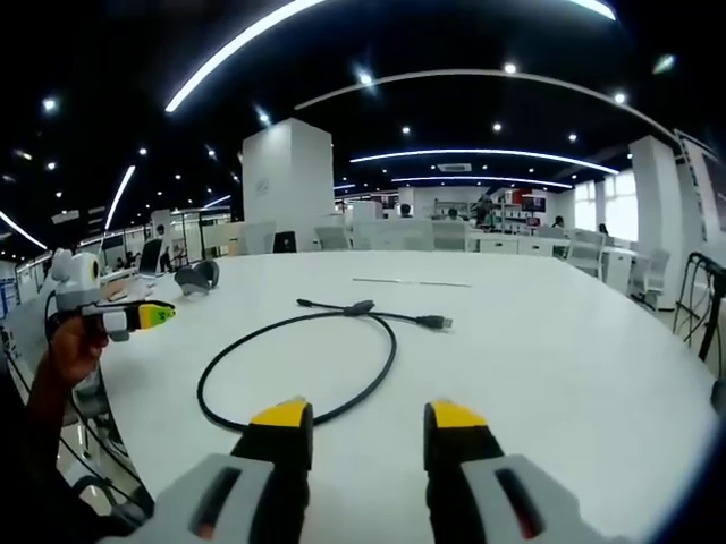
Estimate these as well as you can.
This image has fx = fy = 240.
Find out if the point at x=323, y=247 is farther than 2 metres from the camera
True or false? True
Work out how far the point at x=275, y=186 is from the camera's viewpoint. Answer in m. 2.86 metres
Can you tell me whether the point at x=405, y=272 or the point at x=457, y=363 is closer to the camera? The point at x=457, y=363
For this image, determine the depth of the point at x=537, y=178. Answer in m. 4.87 metres
